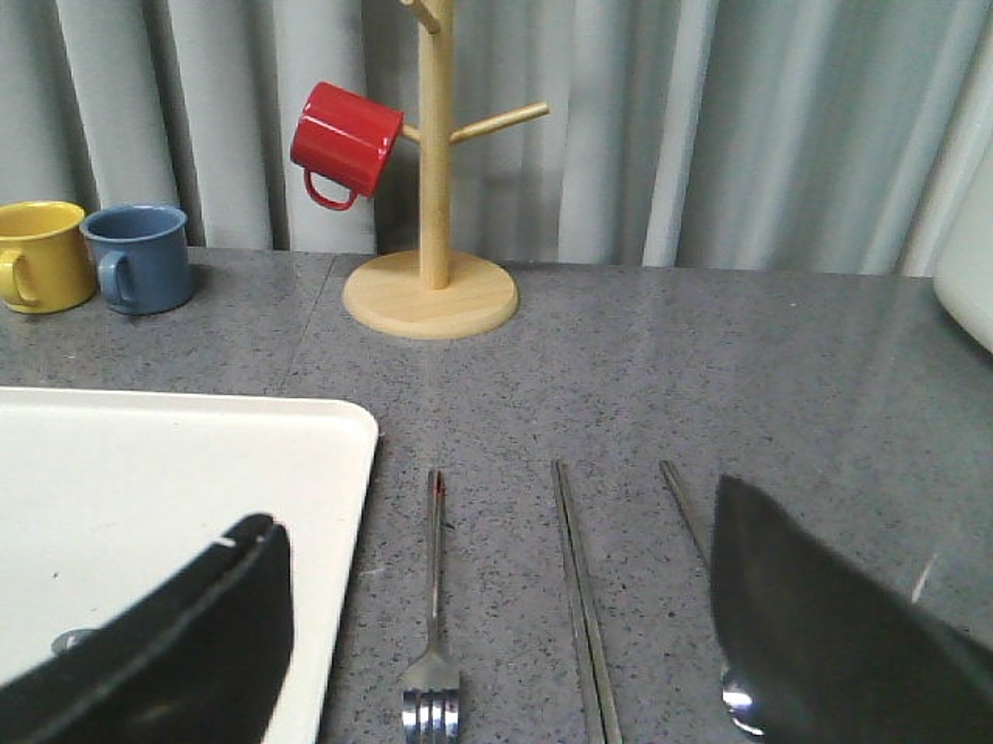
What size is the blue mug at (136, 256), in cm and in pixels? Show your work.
True span ≈ 9.1 cm
Endpoints: (131, 205), (142, 313)
Apparent span = √((142 − 131)² + (313 − 205)²) = 109 px
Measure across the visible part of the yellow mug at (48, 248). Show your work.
True span ≈ 9.3 cm
Endpoints: (48, 202), (48, 312)
Apparent span = 312 − 202 = 110 px
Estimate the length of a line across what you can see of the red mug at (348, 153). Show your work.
True span ≈ 6.7 cm
Endpoints: (295, 132), (381, 166)
Apparent span = √((381 − 295)² + (166 − 132)²) = 92 px
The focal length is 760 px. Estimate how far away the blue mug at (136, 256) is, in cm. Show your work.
Depth = focal length × true span ÷ apparent span = 760 × 9.1 ÷ 109 = 63.4 cm
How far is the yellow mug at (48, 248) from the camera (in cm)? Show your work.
Depth = focal length × true span ÷ apparent span = 760 × 9.3 ÷ 110 = 64.3 cm
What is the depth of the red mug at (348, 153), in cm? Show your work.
Depth = focal length × true span ÷ apparent span = 760 × 6.7 ÷ 92 = 55.3 cm
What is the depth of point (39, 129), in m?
0.685
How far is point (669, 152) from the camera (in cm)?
68.1
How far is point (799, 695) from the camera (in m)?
0.090
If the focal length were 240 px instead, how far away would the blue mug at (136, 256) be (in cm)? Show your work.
Depth = focal length × true span ÷ apparent span = 240 × 9.1 ÷ 109 = 20.0 cm
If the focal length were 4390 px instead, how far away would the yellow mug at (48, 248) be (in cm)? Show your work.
Depth = focal length × true span ÷ apparent span = 4390 × 9.3 ÷ 110 = 371.2 cm
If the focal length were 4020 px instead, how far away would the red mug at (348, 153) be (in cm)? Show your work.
Depth = focal length × true span ÷ apparent span = 4020 × 6.7 ÷ 92 = 292.8 cm
